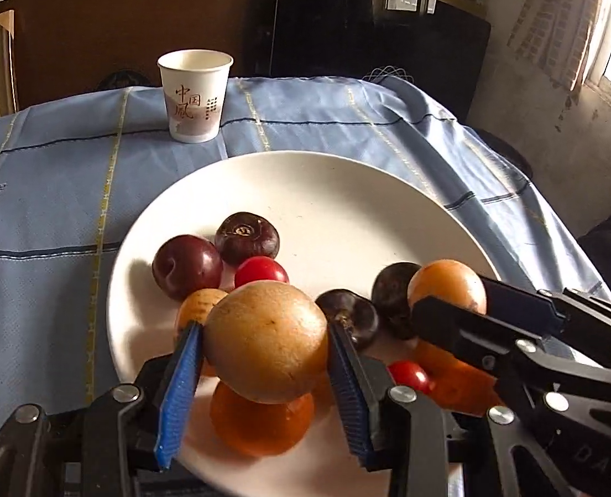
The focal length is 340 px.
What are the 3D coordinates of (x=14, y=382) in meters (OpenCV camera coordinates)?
(-0.165, 0.080, 0.132)

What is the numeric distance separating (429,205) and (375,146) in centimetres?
14.3

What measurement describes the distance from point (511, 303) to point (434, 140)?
327 millimetres

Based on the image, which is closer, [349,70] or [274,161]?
[274,161]

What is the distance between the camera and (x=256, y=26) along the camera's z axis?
0.944 m

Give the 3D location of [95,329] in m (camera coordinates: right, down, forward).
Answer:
(-0.124, 0.050, 0.172)

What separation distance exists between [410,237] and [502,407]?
20.6 centimetres

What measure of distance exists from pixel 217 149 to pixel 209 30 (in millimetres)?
864

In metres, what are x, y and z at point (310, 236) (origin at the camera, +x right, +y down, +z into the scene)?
(0.004, -0.009, 0.255)

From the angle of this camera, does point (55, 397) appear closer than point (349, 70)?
Yes

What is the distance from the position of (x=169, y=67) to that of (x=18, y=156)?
7.74 inches

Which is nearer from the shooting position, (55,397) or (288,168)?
(55,397)

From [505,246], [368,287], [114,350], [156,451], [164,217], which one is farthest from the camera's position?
[505,246]

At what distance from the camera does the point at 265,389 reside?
0.104m

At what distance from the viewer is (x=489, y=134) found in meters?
1.354

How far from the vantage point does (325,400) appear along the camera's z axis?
164mm

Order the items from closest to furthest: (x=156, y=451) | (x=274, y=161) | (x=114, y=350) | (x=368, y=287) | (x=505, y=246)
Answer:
(x=156, y=451) → (x=114, y=350) → (x=368, y=287) → (x=274, y=161) → (x=505, y=246)

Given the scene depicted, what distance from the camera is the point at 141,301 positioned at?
0.170 meters

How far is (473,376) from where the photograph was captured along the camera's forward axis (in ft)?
0.469

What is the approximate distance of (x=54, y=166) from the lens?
25.9 cm

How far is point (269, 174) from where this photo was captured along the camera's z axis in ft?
0.866

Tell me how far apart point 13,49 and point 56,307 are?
1.082 metres

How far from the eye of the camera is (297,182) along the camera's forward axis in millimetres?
274
